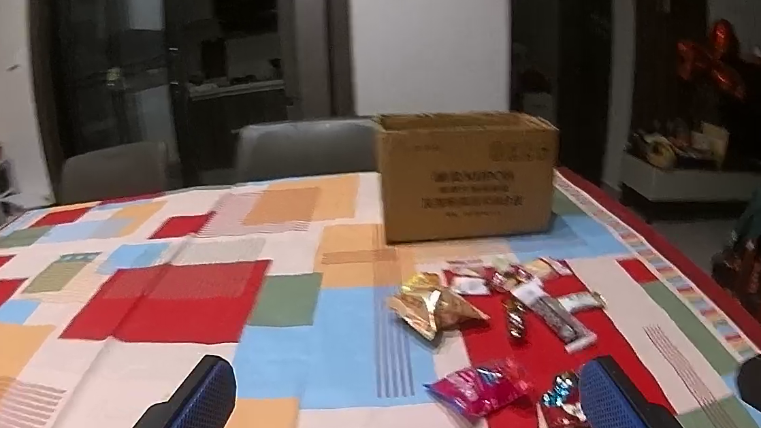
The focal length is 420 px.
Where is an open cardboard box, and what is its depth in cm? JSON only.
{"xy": [467, 175], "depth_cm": 52.2}
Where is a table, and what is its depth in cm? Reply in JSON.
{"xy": [140, 322], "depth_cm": 40.1}
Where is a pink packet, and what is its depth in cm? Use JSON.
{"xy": [480, 386], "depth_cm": 29.2}
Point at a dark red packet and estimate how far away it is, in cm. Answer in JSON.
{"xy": [562, 420], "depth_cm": 26.5}
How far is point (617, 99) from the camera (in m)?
2.503
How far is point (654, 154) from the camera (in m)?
2.126
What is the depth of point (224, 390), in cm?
9.9
